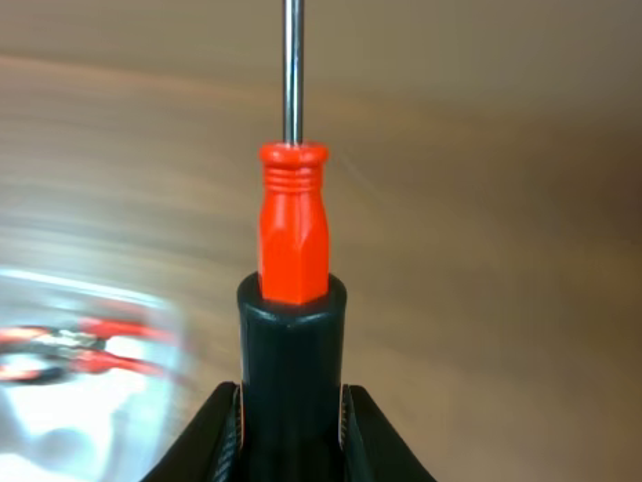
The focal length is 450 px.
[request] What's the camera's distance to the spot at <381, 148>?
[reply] Around 50.0 centimeters.
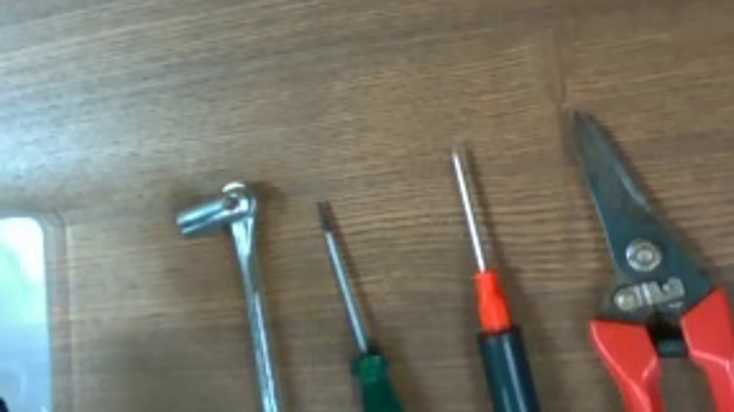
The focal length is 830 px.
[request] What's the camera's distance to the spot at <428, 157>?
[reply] Around 34.5 centimeters.
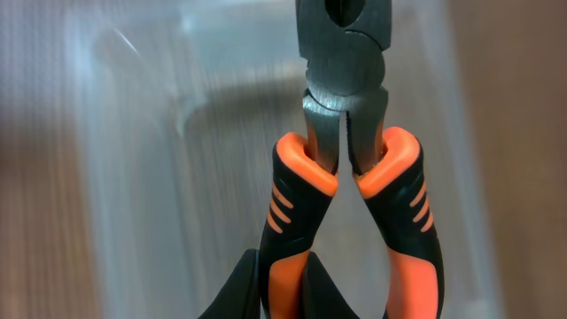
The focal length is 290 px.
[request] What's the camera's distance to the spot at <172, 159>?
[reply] Around 22.8 centimeters.
